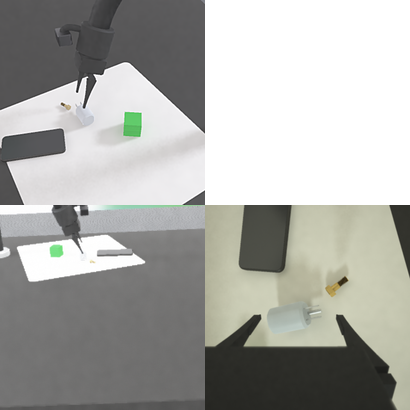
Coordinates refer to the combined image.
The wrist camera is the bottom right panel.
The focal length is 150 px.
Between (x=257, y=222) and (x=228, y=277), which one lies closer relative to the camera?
(x=257, y=222)

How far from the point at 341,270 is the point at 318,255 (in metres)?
0.035

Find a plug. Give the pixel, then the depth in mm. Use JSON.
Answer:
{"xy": [291, 317], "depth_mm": 157}

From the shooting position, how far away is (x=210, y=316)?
229 mm

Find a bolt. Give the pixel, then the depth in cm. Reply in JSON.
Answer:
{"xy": [336, 286], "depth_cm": 16.9}

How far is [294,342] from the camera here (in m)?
0.195

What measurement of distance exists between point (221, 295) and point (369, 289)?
208mm

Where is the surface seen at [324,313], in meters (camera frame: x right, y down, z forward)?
(0.022, 0.008, 0.184)

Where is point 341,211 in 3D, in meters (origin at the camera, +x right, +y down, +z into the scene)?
(0.041, -0.117, 0.174)

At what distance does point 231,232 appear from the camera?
214mm

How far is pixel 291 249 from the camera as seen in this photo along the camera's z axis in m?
0.192

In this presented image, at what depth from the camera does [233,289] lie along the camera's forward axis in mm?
216

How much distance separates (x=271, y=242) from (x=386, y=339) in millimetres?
184

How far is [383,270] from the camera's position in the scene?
16.5 cm

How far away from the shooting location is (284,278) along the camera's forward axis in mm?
196

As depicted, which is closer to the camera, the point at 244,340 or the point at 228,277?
the point at 244,340

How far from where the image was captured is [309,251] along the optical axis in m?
0.186

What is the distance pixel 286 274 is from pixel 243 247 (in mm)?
71

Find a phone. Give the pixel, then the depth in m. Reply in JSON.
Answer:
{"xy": [265, 226], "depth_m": 0.191}

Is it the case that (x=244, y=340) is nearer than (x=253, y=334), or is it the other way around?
(x=244, y=340)
